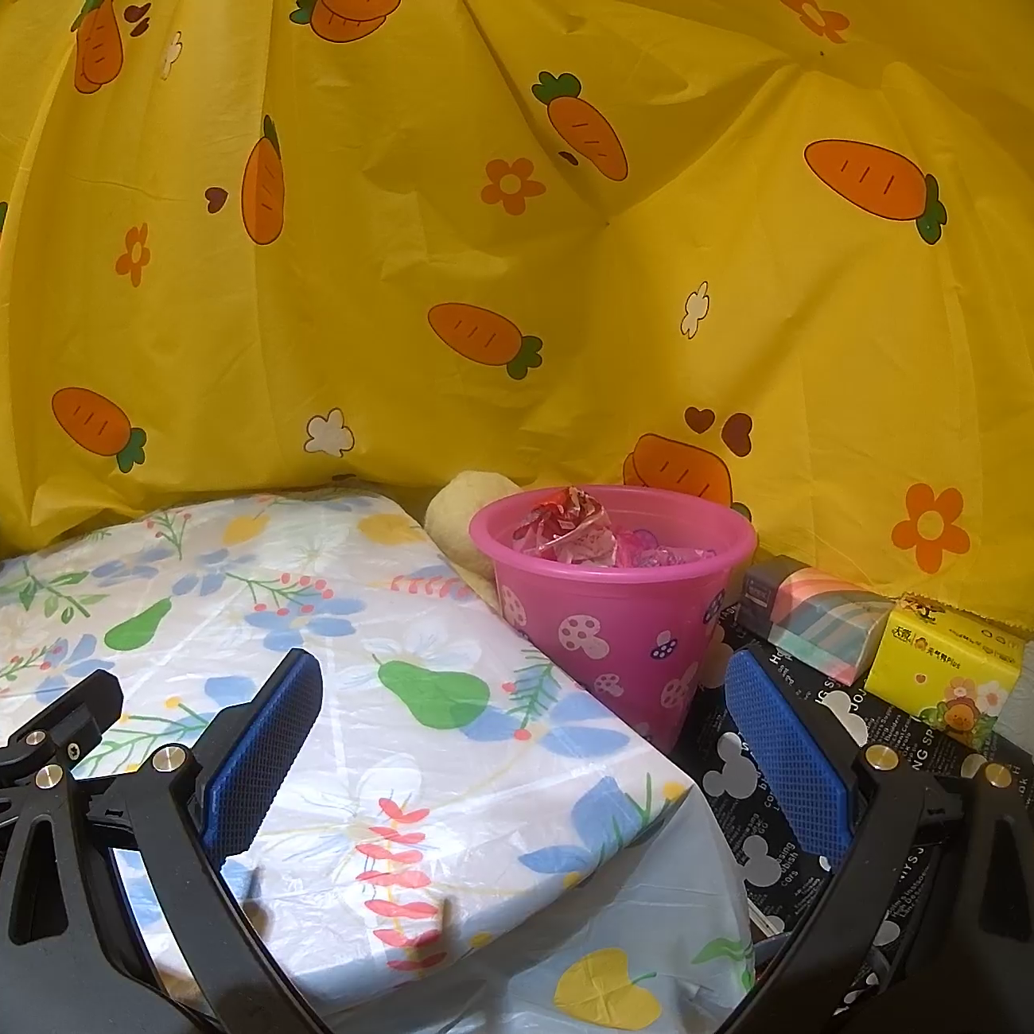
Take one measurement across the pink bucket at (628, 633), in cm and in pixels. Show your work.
Real size ~ 20.3 cm
Edge pixels: (471, 538), (710, 635)
Size in the image = sqrt((710 - 471)**2 + (635 - 538)**2) = 258 px
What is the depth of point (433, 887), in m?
0.178
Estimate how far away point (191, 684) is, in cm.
28.6
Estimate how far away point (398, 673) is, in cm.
32.9
